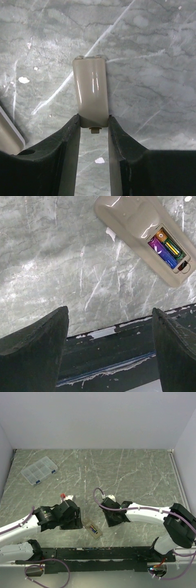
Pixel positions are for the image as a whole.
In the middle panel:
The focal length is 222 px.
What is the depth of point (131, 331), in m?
0.280
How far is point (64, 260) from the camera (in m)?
0.213
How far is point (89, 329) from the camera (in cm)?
25.8
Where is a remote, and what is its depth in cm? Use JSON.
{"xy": [132, 213], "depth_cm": 19.2}
